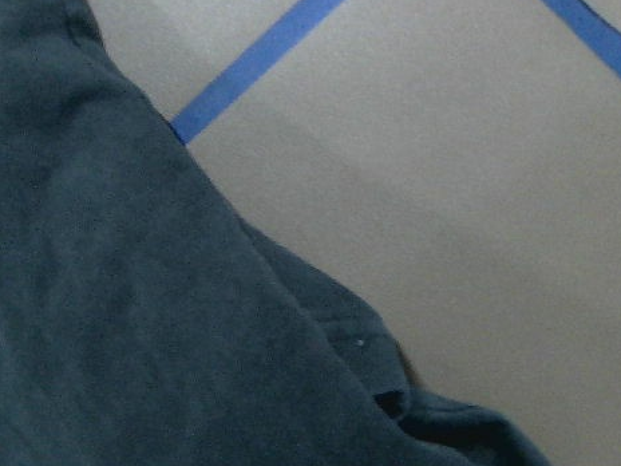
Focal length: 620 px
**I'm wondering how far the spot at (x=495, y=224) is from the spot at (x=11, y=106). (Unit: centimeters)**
approx. 15.1 cm

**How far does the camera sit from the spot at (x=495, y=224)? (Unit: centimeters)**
approx. 18.4 cm

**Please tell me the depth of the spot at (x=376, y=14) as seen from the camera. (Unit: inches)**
approx. 7.4 in

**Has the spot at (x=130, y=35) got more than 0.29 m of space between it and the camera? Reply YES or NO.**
NO

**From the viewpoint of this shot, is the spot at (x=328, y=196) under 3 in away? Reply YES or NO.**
NO

